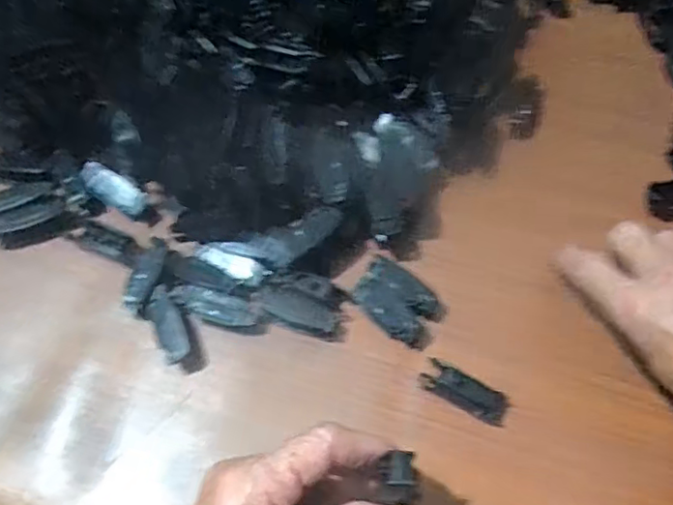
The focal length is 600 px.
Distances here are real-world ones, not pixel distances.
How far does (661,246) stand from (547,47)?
0.211 metres

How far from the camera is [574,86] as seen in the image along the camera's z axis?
0.457 m

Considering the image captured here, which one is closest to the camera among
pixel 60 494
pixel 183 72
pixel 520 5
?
pixel 60 494

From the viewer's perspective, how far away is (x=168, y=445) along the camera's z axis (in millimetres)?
334

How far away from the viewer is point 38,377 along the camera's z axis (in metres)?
0.353

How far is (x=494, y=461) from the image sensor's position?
0.330m

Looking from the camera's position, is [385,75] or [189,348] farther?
[385,75]

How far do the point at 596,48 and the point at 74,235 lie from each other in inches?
16.25

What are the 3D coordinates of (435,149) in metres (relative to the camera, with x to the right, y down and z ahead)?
(0.066, -0.068, 0.399)

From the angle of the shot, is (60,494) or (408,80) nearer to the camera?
(60,494)

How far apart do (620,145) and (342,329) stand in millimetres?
245

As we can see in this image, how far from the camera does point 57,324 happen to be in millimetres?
367

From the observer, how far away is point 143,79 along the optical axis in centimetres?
37.5

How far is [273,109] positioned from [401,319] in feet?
0.491

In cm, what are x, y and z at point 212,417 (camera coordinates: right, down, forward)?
(-7.1, 9.5, 34.4)

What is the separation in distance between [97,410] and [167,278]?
0.278 ft

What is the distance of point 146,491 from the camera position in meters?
0.327

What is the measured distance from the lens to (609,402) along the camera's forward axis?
346 millimetres

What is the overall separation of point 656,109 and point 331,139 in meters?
0.251

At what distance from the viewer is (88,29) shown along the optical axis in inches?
14.79

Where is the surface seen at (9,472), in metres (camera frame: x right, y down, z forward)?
(-0.180, 0.121, 0.329)

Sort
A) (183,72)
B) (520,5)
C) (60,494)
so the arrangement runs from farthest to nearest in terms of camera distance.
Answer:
1. (520,5)
2. (183,72)
3. (60,494)

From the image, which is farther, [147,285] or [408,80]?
[408,80]
